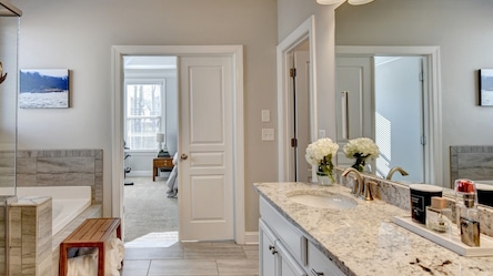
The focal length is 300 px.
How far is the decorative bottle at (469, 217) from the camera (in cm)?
93.2
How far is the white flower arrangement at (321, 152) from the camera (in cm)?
181.2
